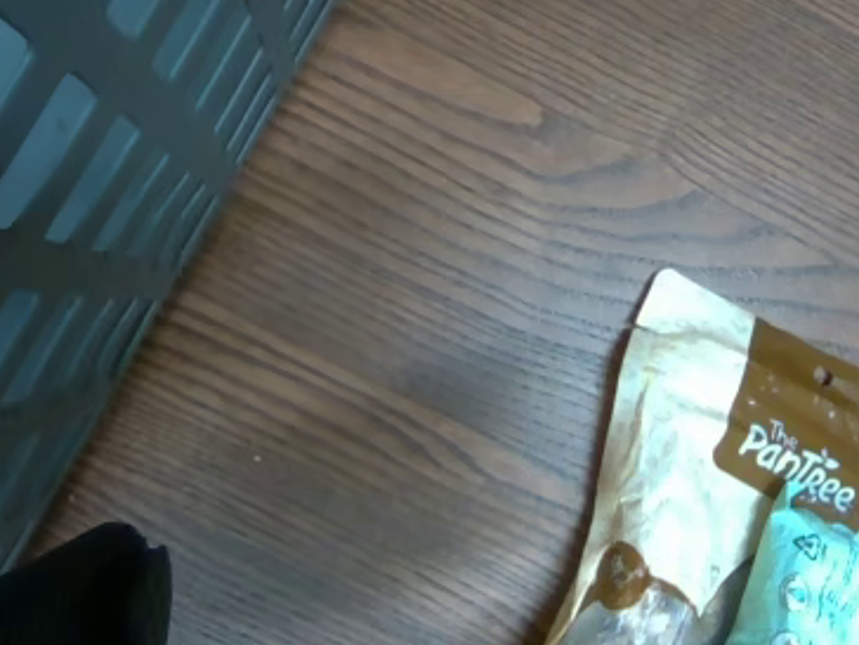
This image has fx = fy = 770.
fingertips to the crinkled beige snack pouch, forward component along the approach axis only in inches? Number only.
Answer:
6.4
Estimate the left/right move needed to align the gripper with the crinkled beige snack pouch. Use inches.
Answer:
right: 3.2
